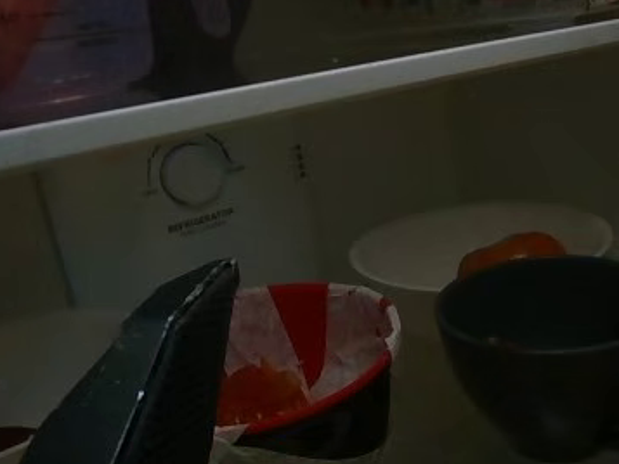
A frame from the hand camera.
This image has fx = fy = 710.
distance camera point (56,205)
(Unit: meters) Maybe 0.431 m.
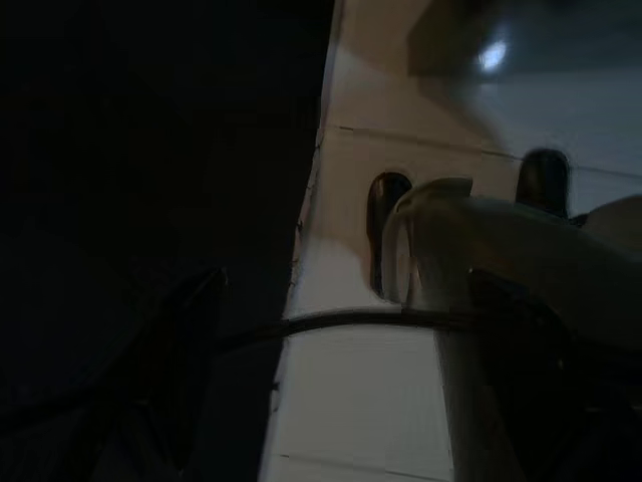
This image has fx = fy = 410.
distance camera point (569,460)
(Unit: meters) Maybe 0.069 m.
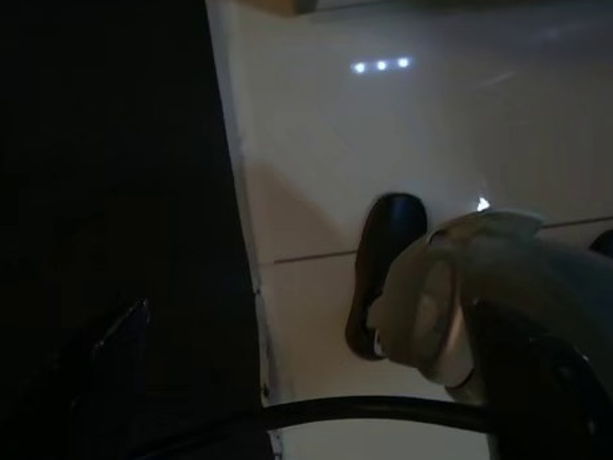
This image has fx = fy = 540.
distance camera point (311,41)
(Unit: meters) Maybe 0.603 m.
